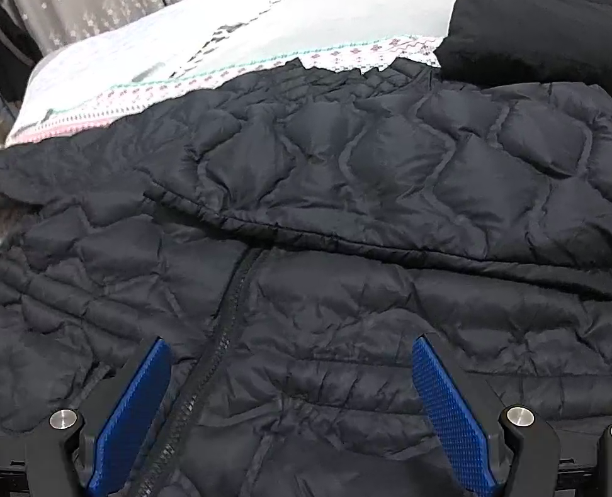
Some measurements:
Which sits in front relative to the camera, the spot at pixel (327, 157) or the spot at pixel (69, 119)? The spot at pixel (327, 157)
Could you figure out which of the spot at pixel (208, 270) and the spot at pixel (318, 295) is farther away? The spot at pixel (208, 270)
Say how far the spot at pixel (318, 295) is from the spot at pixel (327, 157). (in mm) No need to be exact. 112 millimeters
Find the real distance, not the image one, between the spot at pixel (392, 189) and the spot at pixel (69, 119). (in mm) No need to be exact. 577 millimeters
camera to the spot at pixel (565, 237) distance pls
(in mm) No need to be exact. 180 millimeters
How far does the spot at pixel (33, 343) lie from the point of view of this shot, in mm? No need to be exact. 202 millimeters
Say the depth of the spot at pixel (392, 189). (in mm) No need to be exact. 243 millimeters
